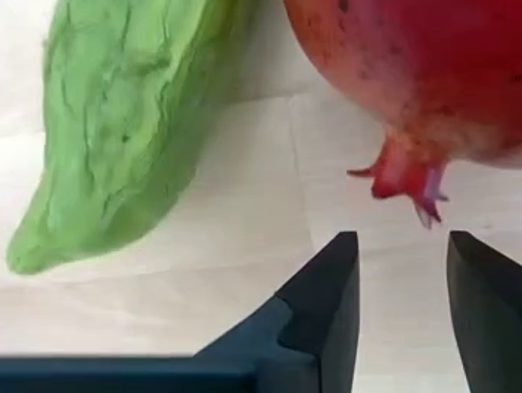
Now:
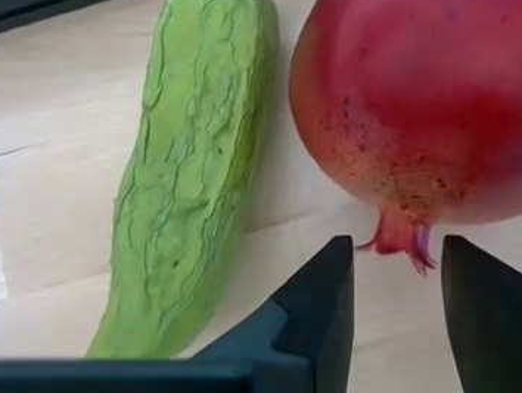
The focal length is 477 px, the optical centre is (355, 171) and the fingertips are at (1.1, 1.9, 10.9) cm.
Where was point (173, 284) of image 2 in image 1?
[121, 163]
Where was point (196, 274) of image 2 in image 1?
[152, 154]
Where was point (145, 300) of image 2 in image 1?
[86, 179]
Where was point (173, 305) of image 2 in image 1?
[121, 189]
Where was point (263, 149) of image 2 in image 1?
out of view
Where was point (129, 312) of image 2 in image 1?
[66, 190]
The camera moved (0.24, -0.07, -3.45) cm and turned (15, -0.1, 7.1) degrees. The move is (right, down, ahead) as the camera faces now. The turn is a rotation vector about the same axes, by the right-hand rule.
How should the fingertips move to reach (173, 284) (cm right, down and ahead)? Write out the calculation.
In image 1: (121, 163)
Lens distortion: small
With the camera's turn undone = (121, 163) rotated by (-15, 0.1, -7.1) degrees = (122, 321)
Shift in x = 122 - 173 = -51 px
Pixels from centre = 122 - 355 = -233 px
Depth = (focal length · move right - pixels from centre · move ahead) / shift = (477 · 0.24 - (-233) · (-3.45)) / (-51) = (114.48 - 803.85) / (-51) = -689.37 / (-51) = 13.5 cm
Right of the camera = (x - centre x) · depth / focal length = (173 - 355) · 13.5 / 477 = -5.2 cm
Down from the camera = (y - centre y) · depth / focal length = (284 - 171) · 13.5 / 477 = 3.2 cm
From the fingertips = (right, down, depth) - fingertips = (-5.2, 3.2, 13.5) - (1.1, 1.9, 10.9) = (-6.3, 1.3, 2.6) cm
Is that point where the fingertips would close? no
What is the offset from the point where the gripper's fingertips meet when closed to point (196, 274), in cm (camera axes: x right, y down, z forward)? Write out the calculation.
In image 1: (152, 154)
Lens distortion: small
With the camera's turn undone = (152, 154) rotated by (-15, 0.1, -7.1) degrees = (154, 307)
Shift in x = 154 - 196 = -42 px
Pixels from centre = 154 - 355 = -201 px
Depth = (focal length · move right - pixels from centre · move ahead) / shift = (477 · 0.24 - (-201) · (-3.45)) / (-42) = (114.48 - 693.45) / (-42) = -578.97 / (-42) = 13.8 cm
Right of the camera = (x - centre x) · depth / focal length = (196 - 355) · 13.8 / 477 = -4.6 cm
Down from the camera = (y - centre y) · depth / focal length = (274 - 171) · 13.8 / 477 = 3.0 cm
From the fingertips = (right, down, depth) - fingertips = (-4.6, 3.0, 13.8) - (1.1, 1.9, 10.9) = (-5.7, 1.1, 2.9) cm
Is that point where the fingertips would close? no
